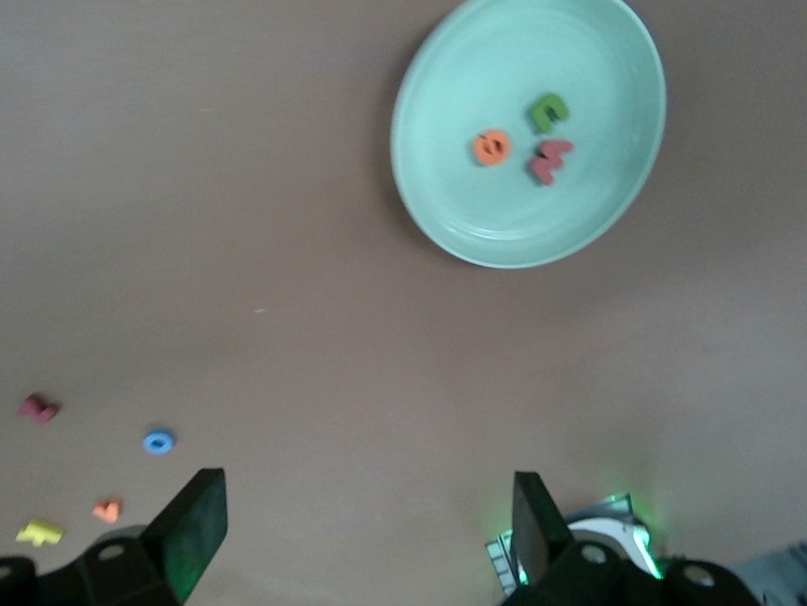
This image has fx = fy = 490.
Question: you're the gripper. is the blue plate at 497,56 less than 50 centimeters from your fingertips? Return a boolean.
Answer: True

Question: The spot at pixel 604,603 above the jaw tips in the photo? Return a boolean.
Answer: False

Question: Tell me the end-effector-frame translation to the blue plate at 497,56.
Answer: 7.5 centimeters right; 21.0 centimeters up; 19.6 centimeters forward

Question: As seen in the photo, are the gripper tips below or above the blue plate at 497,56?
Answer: Below

